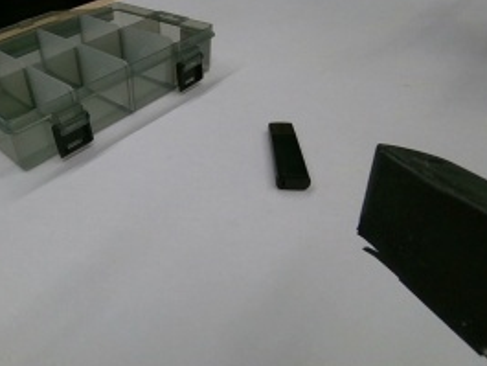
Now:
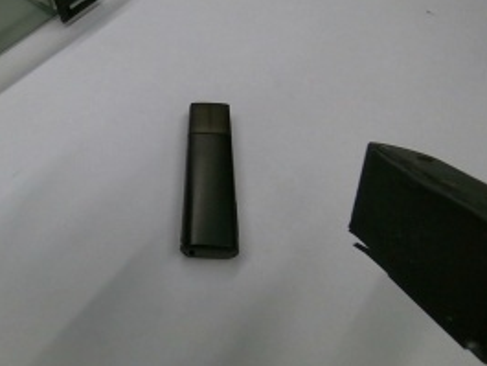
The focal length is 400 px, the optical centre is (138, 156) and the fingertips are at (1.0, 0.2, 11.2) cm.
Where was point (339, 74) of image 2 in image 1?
[356, 114]
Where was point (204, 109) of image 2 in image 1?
[278, 125]
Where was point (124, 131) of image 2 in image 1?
[229, 140]
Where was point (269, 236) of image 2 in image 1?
[327, 180]
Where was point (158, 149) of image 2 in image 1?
[252, 147]
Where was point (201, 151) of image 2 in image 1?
[280, 141]
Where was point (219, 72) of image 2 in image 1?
[282, 113]
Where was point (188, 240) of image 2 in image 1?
[281, 175]
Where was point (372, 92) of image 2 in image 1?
[378, 122]
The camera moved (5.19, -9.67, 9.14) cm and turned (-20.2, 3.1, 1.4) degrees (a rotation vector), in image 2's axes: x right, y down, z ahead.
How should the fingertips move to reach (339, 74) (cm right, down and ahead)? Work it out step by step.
In image 1: (356, 114)
Lens distortion: small
With the camera's turn undone = (356, 114) rotated by (20.2, -3.1, -1.4) degrees = (347, -43)
Disparity in y = -43 - 74 = -117 px
Pixels from centre = -43 - 156 = -199 px
Depth = (focal length * move down - pixels from centre * move ahead) / disparity = (400 * (-9.67) - (-199) * 9.14) / (-117) = (-3868 - (-1818.86)) / (-117) = -2049.14 / (-117) = 17.5 cm
Right of the camera = (x - centre x) * depth / focal length = (339 - 138) * 17.5 / 400 = 8.8 cm
Down from the camera = (y - centre y) * depth / focal length = (74 - 156) * 17.5 / 400 = -3.6 cm
From the fingertips = (right, down, depth) - fingertips = (8.8, -3.6, 17.5) - (1.0, 0.2, 11.2) = (7.8, -3.8, 6.3) cm
Between the fingers? no
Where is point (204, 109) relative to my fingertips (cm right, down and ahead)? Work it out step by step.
In image 1: (278, 125)
Lens distortion: small
With the camera's turn undone = (278, 125) rotated by (20.2, -3.1, -1.4) degrees = (264, -29)
Disparity in y = -29 - 109 = -138 px
Pixels from centre = -29 - 156 = -185 px
Depth = (focal length * move down - pixels from centre * move ahead) / disparity = (400 * (-9.67) - (-185) * 9.14) / (-138) = (-3868 - (-1690.9)) / (-138) = -2177.1 / (-138) = 15.8 cm
Right of the camera = (x - centre x) * depth / focal length = (204 - 138) * 15.8 / 400 = 2.6 cm
Down from the camera = (y - centre y) * depth / focal length = (109 - 156) * 15.8 / 400 = -1.9 cm
From the fingertips = (right, down, depth) - fingertips = (2.6, -1.9, 15.8) - (1.0, 0.2, 11.2) = (1.6, -2.1, 4.6) cm
Between the fingers? no
